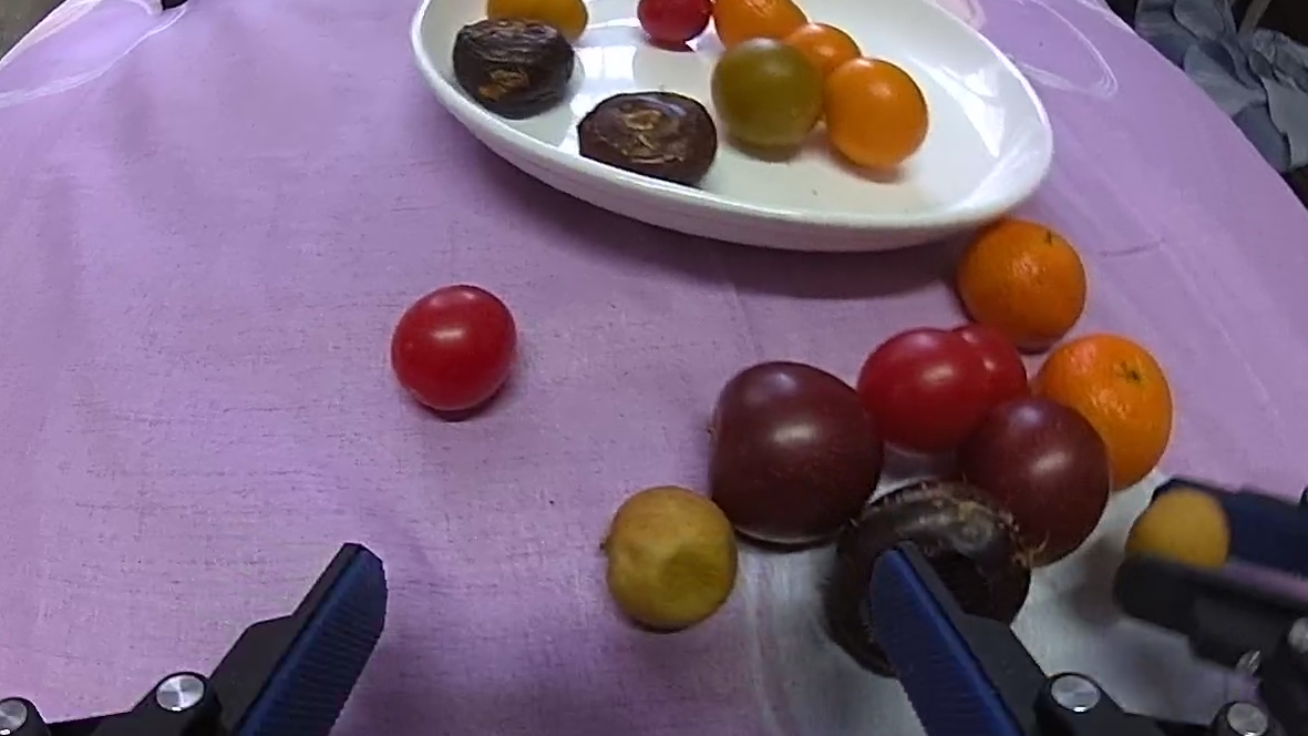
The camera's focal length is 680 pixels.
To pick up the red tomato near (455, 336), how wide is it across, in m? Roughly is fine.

0.03 m

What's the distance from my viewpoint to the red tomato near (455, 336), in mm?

150 mm

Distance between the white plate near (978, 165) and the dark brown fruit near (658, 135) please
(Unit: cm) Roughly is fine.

14 cm

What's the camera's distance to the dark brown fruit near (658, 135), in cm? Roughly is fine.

19 cm

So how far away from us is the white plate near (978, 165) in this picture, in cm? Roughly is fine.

23 cm

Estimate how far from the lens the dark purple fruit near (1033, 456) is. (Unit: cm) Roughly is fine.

13 cm

